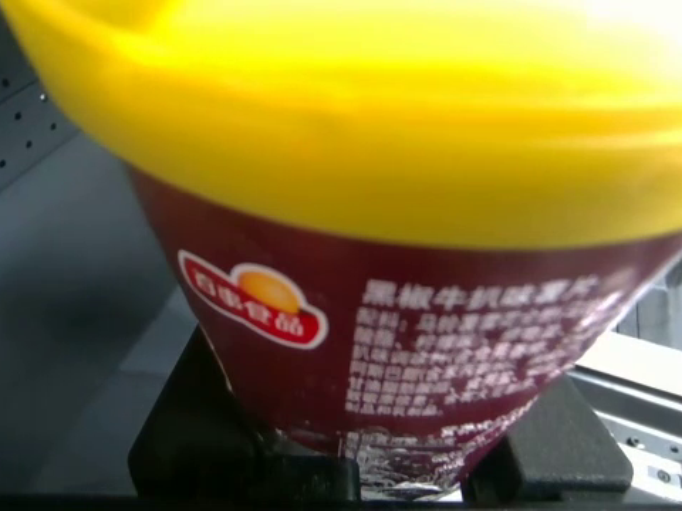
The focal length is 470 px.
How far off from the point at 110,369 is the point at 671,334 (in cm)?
58.0

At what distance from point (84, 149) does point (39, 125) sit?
35 millimetres

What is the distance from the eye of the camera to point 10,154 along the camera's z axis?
30.9cm

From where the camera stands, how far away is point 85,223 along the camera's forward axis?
307 millimetres

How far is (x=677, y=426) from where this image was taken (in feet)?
1.60

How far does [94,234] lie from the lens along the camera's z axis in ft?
0.99

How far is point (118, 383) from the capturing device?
246 millimetres

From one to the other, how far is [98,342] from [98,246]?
72mm

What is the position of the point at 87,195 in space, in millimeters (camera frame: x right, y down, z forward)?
(-183, -44, 324)

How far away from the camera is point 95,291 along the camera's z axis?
278 millimetres

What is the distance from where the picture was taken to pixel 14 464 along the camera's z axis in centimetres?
21.1

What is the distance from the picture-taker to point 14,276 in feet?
0.89

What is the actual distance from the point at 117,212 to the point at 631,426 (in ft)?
1.76

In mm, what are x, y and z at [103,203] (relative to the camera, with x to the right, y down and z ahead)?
(-170, -37, 321)

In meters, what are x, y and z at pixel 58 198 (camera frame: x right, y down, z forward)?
(-0.200, -0.041, 0.317)

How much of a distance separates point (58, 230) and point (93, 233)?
22 millimetres

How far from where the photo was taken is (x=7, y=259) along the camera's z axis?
279 mm
